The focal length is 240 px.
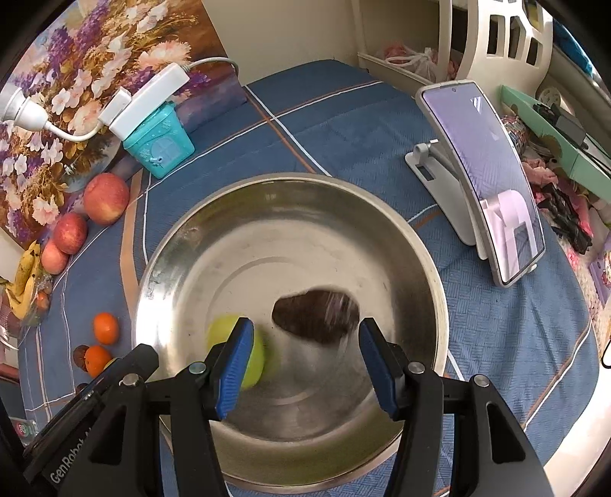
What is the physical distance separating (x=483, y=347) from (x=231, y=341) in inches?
6.50

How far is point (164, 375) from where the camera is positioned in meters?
0.15

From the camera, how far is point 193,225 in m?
0.18

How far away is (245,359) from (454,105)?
205mm

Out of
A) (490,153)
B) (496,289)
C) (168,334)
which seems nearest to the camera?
(490,153)

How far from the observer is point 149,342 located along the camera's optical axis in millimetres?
154

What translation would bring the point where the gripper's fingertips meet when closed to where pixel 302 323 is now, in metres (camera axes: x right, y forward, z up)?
(-0.002, 0.007, 0.000)

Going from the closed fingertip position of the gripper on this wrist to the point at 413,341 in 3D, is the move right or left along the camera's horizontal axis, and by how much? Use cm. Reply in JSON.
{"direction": "right", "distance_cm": 6.7}

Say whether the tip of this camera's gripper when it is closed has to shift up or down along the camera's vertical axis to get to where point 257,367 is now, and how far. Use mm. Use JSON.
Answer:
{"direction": "down", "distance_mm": 30}

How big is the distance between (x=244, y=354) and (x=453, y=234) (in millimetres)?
172

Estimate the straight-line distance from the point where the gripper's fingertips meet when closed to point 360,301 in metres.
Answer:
0.05

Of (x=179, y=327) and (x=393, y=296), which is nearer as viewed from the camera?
(x=393, y=296)

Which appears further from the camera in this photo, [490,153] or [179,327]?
[179,327]

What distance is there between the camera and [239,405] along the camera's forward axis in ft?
0.47

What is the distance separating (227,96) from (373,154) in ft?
0.81

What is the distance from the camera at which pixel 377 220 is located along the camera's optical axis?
149mm

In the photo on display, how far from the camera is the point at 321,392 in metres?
0.14

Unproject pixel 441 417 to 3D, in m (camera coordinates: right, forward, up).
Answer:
(0.039, 0.048, -0.044)

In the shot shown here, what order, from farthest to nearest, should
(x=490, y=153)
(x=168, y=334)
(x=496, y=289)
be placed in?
(x=168, y=334) > (x=496, y=289) > (x=490, y=153)

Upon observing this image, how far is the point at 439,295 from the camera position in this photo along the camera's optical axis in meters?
0.12

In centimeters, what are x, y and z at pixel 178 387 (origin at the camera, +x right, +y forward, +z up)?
(-4.2, 6.3, -4.2)

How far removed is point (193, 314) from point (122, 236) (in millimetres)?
169

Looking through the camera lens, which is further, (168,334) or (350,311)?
(168,334)

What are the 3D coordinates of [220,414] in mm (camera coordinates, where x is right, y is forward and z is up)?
(-27, 61, -49)

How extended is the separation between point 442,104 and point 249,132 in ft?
0.73

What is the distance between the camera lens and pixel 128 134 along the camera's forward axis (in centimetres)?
19.2

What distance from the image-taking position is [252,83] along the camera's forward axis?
1.077 feet
